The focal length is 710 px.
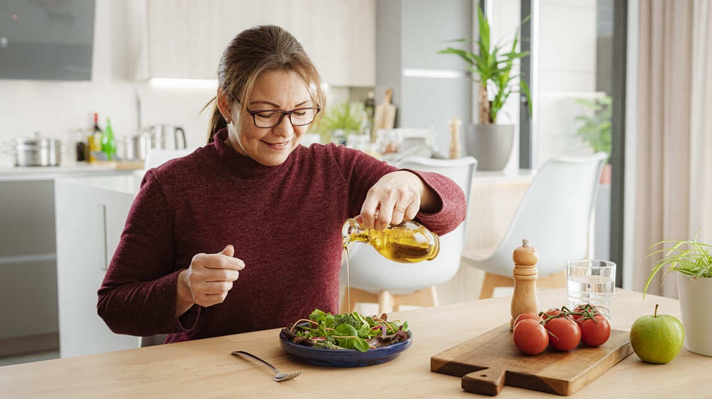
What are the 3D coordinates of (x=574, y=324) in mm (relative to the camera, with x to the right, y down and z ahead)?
(330, 188, 1066)

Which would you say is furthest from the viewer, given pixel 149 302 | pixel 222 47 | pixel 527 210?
pixel 222 47

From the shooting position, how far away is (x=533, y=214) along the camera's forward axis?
2.71 meters

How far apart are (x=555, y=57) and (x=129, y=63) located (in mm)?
2811

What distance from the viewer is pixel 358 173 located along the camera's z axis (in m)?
1.60

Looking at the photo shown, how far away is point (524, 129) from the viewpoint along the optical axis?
16.5 feet

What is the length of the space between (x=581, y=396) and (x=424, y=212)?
0.61 meters

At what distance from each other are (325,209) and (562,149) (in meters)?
3.38

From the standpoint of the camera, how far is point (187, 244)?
1442 millimetres

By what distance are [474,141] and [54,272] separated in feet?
7.88

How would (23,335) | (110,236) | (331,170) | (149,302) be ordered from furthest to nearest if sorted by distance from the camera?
(23,335), (110,236), (331,170), (149,302)

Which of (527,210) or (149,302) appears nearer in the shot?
(149,302)

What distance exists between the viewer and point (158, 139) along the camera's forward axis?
4574 mm

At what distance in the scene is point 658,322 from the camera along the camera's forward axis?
42.1 inches

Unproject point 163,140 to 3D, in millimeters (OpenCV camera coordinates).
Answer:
(-1254, -384, 4598)

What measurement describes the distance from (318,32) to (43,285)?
2.45 meters

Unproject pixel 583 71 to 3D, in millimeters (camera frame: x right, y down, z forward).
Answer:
(1381, -776, 4293)

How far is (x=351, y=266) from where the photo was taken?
247cm

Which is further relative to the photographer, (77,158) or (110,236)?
(77,158)

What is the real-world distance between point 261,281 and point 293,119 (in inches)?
13.5

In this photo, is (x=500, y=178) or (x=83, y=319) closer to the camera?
(x=83, y=319)

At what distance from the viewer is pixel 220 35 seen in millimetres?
4664

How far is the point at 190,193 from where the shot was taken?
145 cm
